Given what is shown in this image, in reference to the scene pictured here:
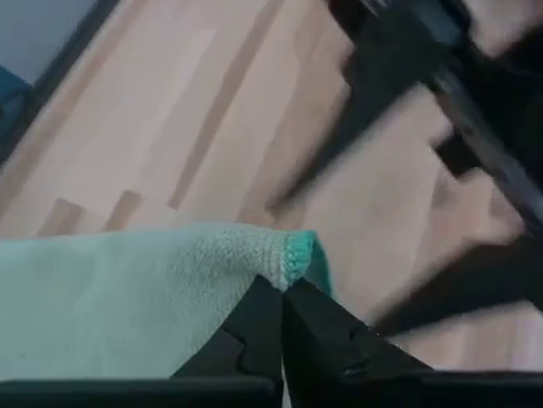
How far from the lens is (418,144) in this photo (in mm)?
356

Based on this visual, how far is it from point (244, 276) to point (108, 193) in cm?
22.0

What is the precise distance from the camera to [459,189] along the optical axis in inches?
13.54

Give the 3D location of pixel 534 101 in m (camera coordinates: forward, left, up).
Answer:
(0.155, -0.091, 0.036)

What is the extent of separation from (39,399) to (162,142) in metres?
0.312

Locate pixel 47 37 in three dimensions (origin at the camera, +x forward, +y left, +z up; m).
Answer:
(0.367, 0.204, 0.152)

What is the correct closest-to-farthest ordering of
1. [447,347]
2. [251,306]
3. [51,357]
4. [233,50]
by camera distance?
[251,306] < [51,357] < [447,347] < [233,50]

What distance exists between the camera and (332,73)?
14.87 inches

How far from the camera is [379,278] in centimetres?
30.6

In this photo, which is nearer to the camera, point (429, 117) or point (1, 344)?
point (1, 344)

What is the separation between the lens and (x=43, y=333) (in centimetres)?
24.4

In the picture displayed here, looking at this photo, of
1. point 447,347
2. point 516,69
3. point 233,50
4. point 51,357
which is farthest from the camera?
point 233,50

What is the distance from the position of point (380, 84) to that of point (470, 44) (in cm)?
3.1

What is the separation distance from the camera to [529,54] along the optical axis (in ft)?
0.494

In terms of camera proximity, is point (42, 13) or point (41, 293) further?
point (42, 13)

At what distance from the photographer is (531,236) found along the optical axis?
16.9 cm

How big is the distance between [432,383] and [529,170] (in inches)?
6.00

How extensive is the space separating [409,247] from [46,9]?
15.06 inches

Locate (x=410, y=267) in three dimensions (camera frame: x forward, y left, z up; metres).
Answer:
(0.312, -0.099, -0.046)

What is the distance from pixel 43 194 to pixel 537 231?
0.302 m

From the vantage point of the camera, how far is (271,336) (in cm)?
7.0

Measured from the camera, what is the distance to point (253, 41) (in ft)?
1.255

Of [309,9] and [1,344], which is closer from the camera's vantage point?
[1,344]
